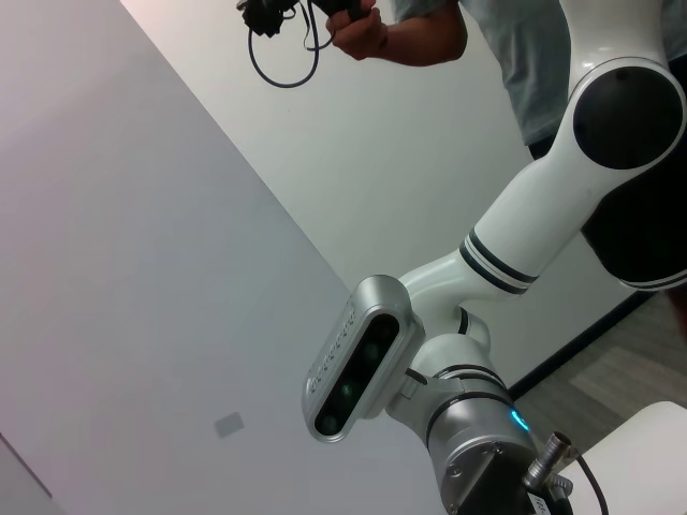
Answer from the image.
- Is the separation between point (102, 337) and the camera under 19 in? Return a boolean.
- False
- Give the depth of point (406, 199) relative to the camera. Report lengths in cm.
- 243.8 cm.
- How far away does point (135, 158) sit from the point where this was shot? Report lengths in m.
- 0.756 m.
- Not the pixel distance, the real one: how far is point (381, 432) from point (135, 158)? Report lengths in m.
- 0.430 m.
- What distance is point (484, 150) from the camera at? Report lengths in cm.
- 244.6 cm.
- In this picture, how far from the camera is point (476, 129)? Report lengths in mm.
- 2433 mm.
